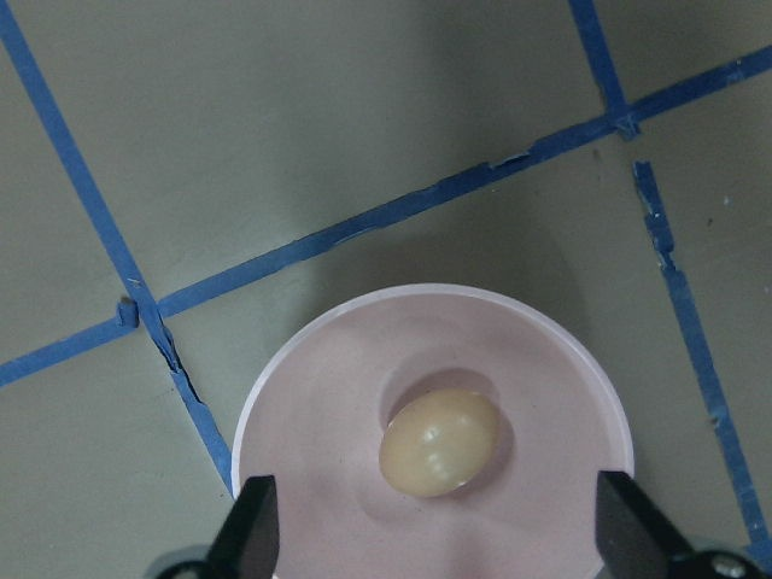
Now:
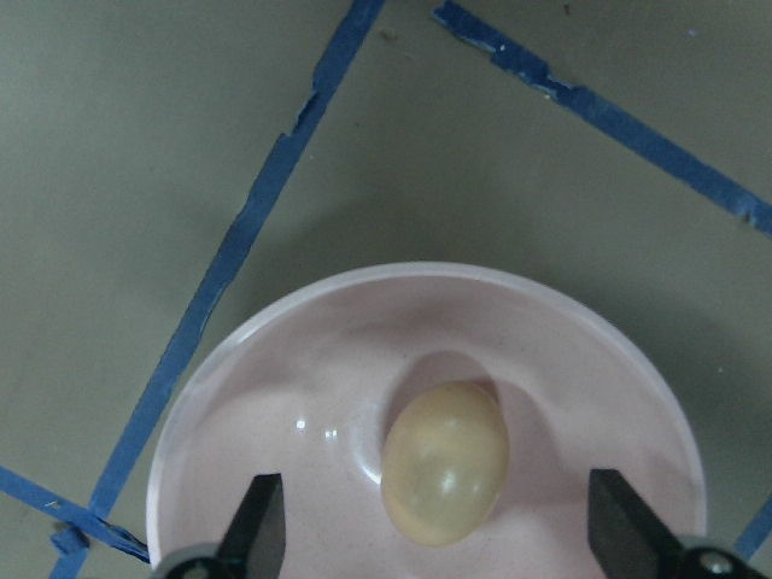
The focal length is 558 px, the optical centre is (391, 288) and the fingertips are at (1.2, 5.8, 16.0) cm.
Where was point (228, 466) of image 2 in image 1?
[304, 358]
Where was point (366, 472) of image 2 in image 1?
[371, 411]
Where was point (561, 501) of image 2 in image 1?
[485, 515]
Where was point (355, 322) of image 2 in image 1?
[448, 316]
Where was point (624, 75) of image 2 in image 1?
[710, 284]
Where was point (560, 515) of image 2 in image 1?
[478, 524]
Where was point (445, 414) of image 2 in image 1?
[462, 412]
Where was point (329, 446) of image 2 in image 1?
[361, 378]
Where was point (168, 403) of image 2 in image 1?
[273, 274]
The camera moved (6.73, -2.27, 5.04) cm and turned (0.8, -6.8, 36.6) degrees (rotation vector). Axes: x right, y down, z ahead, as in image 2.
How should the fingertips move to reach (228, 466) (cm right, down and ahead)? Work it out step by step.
Match in image 1: (304, 358)
Lens distortion: small
With the camera's turn undone = (304, 358) rotated by (-0.8, 6.8, -36.6) degrees = (427, 383)
Disparity in x = 427 - 228 = 199 px
Pixels from centre = 427 - 391 = 36 px
Depth = (focal length * move right - pixels from centre * move ahead) / disparity = (558 * 6.73 - 36 * 5.04) / 199 = (3755.34 - 181.44) / 199 = 3573.9 / 199 = 18.0 cm
Right of the camera = (x - centre x) * depth / focal length = (228 - 391) * 18.0 / 558 = -5.3 cm
Down from the camera = (y - centre y) * depth / focal length = (466 - 288) * 18.0 / 558 = 5.7 cm
From the fingertips = (right, down, depth) - fingertips = (-5.3, 5.7, 18.0) - (1.2, 5.8, 16.0) = (-6.5, -0.1, 2.0) cm
Between the fingers? no
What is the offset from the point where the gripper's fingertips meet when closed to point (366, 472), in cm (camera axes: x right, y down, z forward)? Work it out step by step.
Match in image 1: (371, 411)
Lens distortion: small
With the camera's turn undone = (371, 411) rotated by (-0.8, 6.8, -36.6) degrees = (514, 387)
Disparity in x = 514 - 366 = 148 px
Pixels from centre = 514 - 391 = 123 px
Depth = (focal length * move right - pixels from centre * move ahead) / disparity = (558 * 6.73 - 123 * 5.04) / 148 = (3755.34 - 619.92) / 148 = 3135.42 / 148 = 21.2 cm
Right of the camera = (x - centre x) * depth / focal length = (366 - 391) * 21.2 / 558 = -0.9 cm
Down from the camera = (y - centre y) * depth / focal length = (472 - 288) * 21.2 / 558 = 7.0 cm
From the fingertips = (right, down, depth) - fingertips = (-0.9, 7.0, 21.2) - (1.2, 5.8, 16.0) = (-2.1, 1.2, 5.2) cm
Between the fingers? no
